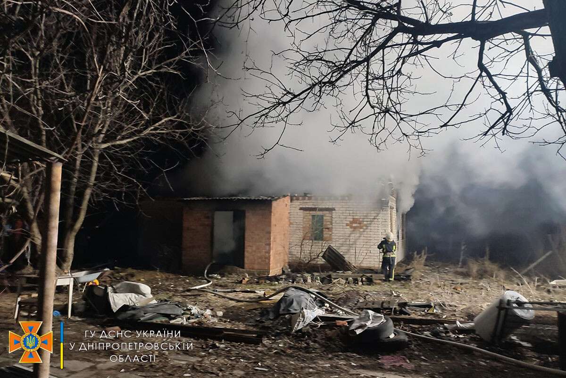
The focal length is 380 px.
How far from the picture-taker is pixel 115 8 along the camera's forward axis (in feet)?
31.6

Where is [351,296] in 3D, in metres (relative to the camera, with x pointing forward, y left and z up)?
(8.74, -1.58, -2.48)

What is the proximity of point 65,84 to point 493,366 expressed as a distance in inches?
369

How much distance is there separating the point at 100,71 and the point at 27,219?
13.1ft

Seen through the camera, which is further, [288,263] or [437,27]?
[288,263]

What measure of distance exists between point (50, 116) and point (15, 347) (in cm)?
585

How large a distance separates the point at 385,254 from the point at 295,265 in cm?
385

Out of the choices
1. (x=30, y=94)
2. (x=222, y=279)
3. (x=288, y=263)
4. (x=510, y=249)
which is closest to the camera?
(x=30, y=94)

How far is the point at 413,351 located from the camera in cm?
555

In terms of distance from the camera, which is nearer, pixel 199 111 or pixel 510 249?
pixel 199 111

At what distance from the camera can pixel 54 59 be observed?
8328 millimetres

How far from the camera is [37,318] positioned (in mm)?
3180

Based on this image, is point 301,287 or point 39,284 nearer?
point 39,284

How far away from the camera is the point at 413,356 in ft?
17.7

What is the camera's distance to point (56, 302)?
7949mm

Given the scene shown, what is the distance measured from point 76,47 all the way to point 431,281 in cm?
1203

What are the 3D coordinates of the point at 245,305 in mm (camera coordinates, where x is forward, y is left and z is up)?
(8492, 827, -2609)

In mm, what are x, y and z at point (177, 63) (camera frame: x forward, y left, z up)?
(12148, 3370, 4004)

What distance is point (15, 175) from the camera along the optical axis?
8.59 meters

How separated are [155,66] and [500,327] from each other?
29.7ft

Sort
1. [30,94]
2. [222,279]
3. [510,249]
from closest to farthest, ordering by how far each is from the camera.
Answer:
[30,94], [222,279], [510,249]

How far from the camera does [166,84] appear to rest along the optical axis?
12.4 metres

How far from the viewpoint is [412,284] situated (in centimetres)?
1159
